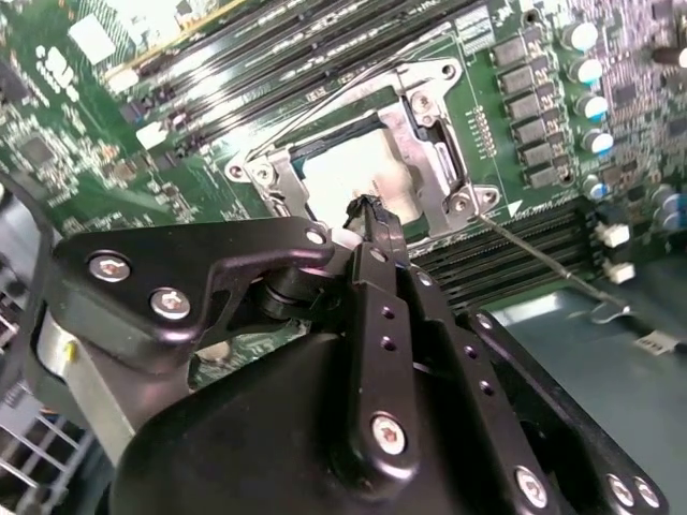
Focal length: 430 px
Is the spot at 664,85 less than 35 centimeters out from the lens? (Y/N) Y
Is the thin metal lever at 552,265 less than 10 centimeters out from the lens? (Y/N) N
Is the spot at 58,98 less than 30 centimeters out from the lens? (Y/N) Y
